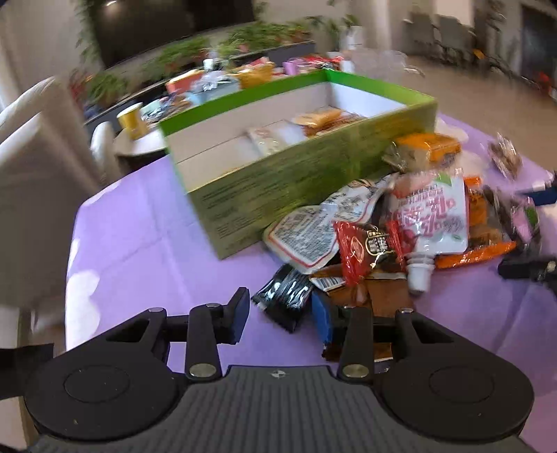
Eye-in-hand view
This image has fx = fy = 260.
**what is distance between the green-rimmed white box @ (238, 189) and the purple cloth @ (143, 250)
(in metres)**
0.120 m

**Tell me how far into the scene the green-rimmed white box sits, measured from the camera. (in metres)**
0.169 m

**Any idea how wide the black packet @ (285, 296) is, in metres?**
0.032 m

